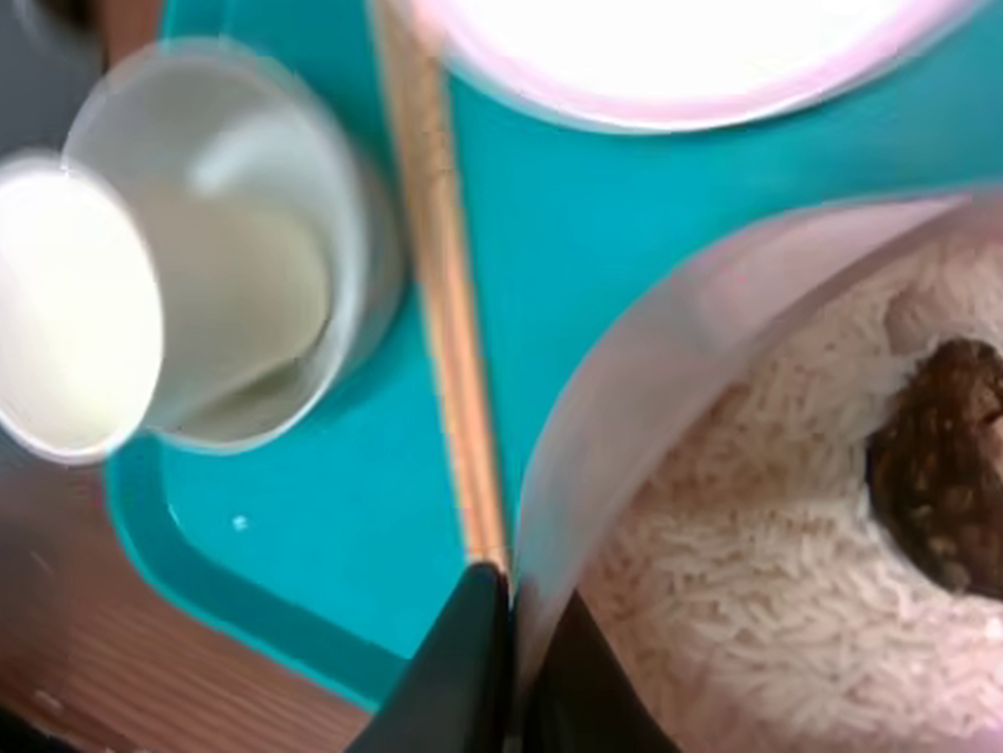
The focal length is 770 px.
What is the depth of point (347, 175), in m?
0.239
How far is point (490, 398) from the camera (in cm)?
24.8
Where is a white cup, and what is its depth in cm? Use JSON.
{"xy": [135, 297], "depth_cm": 18.3}
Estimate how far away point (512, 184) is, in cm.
23.7
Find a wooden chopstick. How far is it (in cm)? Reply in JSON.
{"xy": [413, 74], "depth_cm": 24.2}
